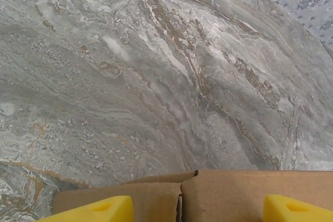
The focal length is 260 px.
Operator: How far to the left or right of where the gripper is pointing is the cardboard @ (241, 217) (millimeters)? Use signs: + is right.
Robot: 18
